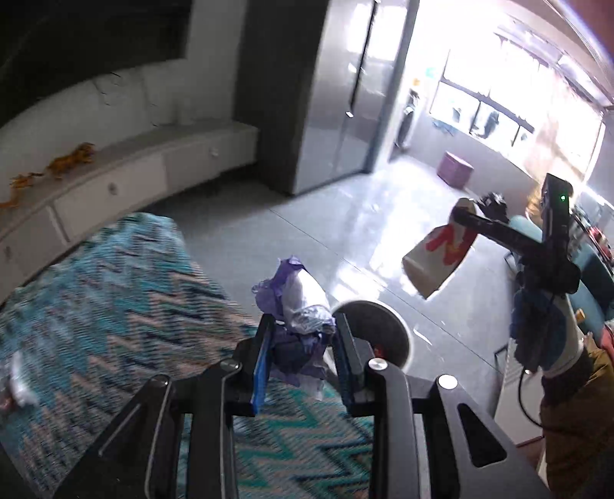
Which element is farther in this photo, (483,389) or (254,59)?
(254,59)

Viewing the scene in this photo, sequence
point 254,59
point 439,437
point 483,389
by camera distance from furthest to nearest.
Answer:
1. point 254,59
2. point 483,389
3. point 439,437

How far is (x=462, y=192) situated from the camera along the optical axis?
237.2 cm

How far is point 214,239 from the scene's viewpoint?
3.423 feet

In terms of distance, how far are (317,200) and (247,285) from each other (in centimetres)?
77.8

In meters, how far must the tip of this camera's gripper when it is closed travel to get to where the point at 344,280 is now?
0.895

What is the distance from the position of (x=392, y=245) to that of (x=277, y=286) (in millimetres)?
1233

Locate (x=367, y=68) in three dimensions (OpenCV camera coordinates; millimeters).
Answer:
(390, -1182, 1071)

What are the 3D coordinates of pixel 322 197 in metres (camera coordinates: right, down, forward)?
(0.119, -0.389, 1.478)

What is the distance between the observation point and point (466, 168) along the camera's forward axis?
7.190ft

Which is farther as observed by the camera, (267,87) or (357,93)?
(357,93)

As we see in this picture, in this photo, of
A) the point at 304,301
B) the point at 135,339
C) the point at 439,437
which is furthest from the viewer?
the point at 135,339

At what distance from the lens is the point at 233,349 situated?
0.814 feet

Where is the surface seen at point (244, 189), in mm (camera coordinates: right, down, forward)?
(-372, -433, 1398)

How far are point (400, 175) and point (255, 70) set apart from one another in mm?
1694

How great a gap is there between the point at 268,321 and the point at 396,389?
0.219 feet

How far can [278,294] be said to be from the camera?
0.129 meters

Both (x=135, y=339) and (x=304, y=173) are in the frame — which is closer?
(x=135, y=339)

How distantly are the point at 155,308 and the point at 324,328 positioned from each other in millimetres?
257

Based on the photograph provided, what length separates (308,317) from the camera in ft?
0.357

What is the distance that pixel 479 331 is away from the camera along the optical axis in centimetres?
90.8

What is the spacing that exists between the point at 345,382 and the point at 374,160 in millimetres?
2085

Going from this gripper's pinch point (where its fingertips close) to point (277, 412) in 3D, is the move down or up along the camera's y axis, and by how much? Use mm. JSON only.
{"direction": "down", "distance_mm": 125}

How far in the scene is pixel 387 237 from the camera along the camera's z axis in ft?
4.278

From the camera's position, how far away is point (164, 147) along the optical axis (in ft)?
2.864

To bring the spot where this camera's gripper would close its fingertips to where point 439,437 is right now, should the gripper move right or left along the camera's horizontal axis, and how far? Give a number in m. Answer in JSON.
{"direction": "right", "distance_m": 0.041}

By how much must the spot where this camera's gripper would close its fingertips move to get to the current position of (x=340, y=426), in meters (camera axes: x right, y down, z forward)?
(0.039, 0.145, 0.073)
